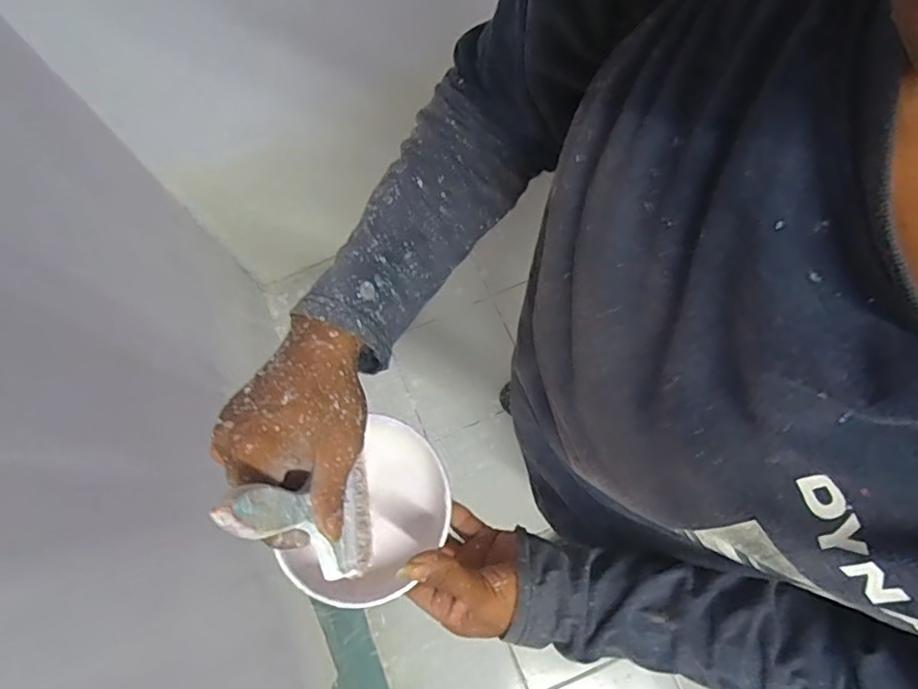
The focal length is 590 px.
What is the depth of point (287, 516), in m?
0.372
